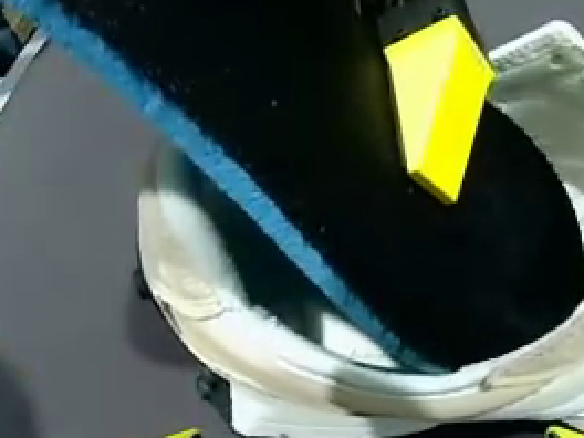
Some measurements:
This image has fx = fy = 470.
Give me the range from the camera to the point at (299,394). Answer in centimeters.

11.0cm.

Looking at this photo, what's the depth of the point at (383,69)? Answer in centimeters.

Roughly 10.7cm from the viewpoint.

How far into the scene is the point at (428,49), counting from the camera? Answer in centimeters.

10.3cm from the camera.

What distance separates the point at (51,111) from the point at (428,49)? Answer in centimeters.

Just about 29.0cm.

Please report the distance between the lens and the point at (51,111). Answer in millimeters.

That's 303mm.

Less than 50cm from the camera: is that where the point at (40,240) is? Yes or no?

Yes

